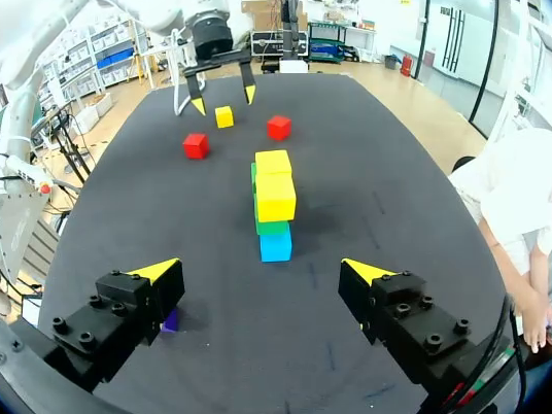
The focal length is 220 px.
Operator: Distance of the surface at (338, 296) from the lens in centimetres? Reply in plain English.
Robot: The surface at (338, 296) is at a depth of 20.1 centimeters.
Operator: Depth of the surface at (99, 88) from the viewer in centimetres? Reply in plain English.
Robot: Measured from the camera, the surface at (99, 88) is 283.1 centimeters away.
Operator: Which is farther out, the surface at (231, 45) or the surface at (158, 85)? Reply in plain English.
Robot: Depth comparison of the surface at (231, 45) and the surface at (158, 85): the farther is the surface at (158, 85).
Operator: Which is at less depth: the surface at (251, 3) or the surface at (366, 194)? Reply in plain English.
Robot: Of the surface at (251, 3) and the surface at (366, 194), the lower depth value goes to the surface at (366, 194).
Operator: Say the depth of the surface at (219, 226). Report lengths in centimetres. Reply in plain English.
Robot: The surface at (219, 226) sits 25.5 centimeters from the camera.
